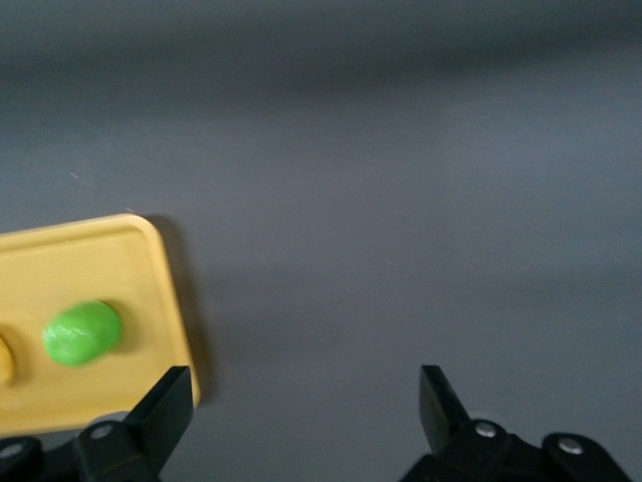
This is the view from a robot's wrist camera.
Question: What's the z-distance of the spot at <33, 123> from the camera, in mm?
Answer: 463 mm.

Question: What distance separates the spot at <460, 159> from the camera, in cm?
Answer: 44.3 cm.

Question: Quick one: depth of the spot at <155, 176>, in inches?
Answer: 18.4 in.

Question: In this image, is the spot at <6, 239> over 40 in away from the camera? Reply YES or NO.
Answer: NO.

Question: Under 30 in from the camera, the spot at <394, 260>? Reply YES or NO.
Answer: YES.

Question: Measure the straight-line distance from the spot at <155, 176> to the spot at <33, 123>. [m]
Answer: 0.161 m.

